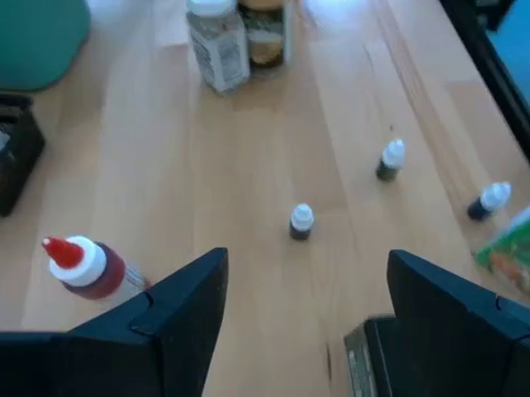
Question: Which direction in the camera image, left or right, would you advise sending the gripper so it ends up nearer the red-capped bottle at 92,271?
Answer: left

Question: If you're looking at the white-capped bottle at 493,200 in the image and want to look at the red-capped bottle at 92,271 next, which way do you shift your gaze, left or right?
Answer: left

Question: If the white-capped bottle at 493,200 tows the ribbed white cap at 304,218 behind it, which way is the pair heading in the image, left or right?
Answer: right

